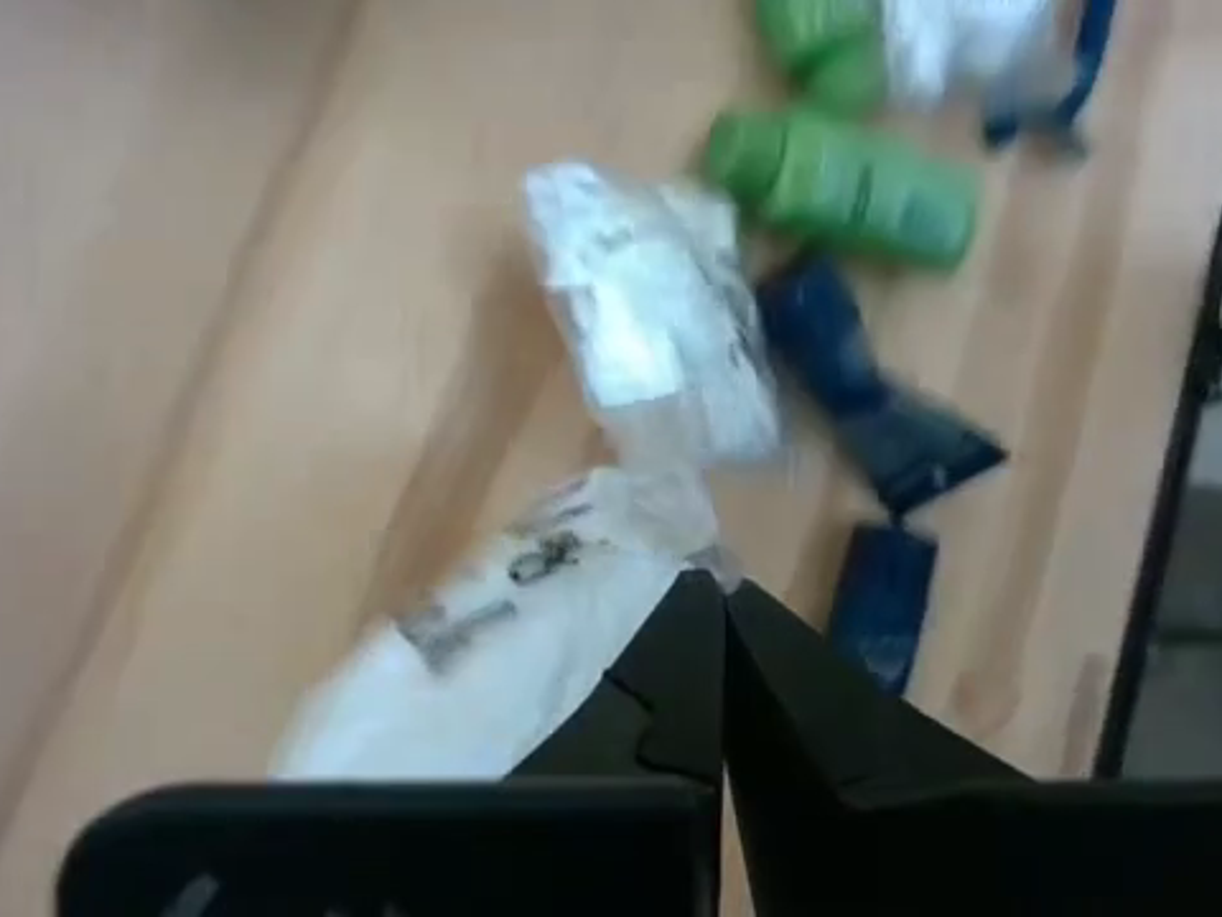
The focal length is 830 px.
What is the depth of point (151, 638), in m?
0.190
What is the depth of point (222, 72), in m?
0.195
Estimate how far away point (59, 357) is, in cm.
18.1
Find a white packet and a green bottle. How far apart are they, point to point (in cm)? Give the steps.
White packet: at (653, 309), depth ≈ 22.3 cm
Green bottle: at (828, 179), depth ≈ 24.7 cm
Offset across the image ≈ 6.9 cm
Depth offset = 24.7 − 22.3 = 2.4 cm
Distance = √(offset across the image² + depth offset²) = √(6.9² + 2.4²) = 7.3 cm
